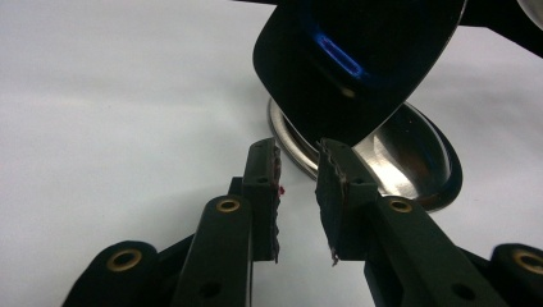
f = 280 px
The z-distance from the camera to the ladle bowl @ x=359, y=65 is 139 mm.
Between the surface at x=384, y=228 and the surface at x=69, y=159, the nearer to the camera turns out to be the surface at x=384, y=228.
The surface at x=156, y=205 is at a depth of 131 mm.
Measured from the camera, the surface at x=457, y=230 is 162 mm away.
